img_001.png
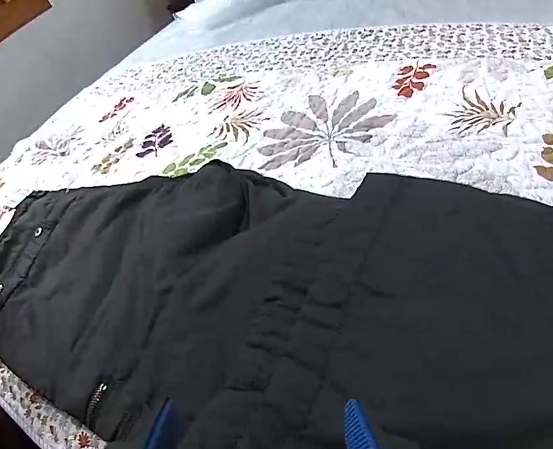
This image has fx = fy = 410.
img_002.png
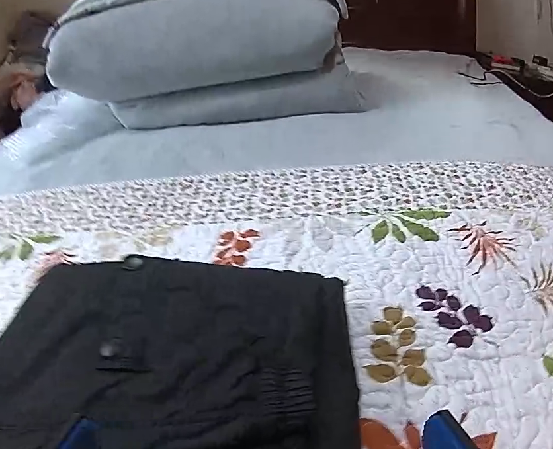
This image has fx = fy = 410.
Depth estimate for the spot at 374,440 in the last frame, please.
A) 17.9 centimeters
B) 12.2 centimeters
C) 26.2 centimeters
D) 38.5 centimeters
C
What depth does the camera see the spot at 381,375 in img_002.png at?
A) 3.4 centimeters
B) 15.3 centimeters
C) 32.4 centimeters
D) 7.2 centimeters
C
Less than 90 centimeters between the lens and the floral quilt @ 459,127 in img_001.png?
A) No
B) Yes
B
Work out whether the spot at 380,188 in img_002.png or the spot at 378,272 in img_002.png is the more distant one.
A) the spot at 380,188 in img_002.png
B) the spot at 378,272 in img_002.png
A
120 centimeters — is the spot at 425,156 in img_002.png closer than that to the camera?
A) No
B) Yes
B
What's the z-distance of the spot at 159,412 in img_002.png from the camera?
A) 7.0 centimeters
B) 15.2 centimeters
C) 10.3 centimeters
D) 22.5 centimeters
D
